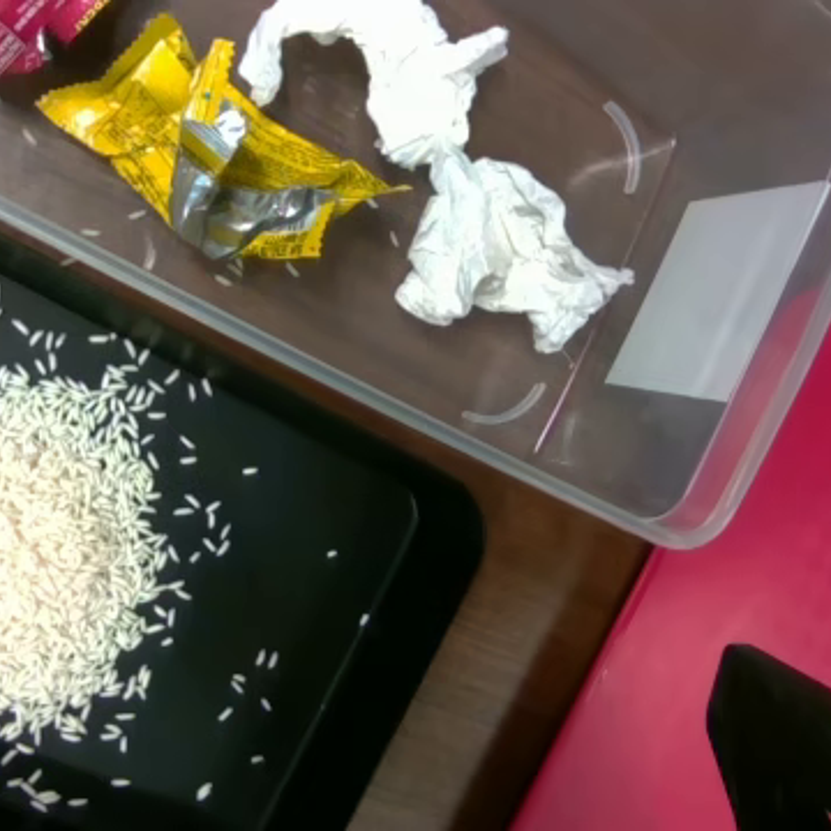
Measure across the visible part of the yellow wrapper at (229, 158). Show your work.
Physical span ≈ 8.8 cm
Opposite edges: (114, 62), (321, 236)
Span in the image = sqrt((321 - 114)^2 + (236 - 62)^2) = 270 px
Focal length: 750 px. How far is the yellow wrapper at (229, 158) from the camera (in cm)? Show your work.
Distance = focal length * physical span / span in the image = 750 * 8.8 / 270 = 24.4 cm
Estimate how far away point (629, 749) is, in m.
0.338
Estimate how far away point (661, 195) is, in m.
0.317
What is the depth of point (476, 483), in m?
0.308
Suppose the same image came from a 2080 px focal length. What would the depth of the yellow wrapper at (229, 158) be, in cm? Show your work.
Distance = focal length * physical span / span in the image = 2080 * 8.8 / 270 = 67.8 cm
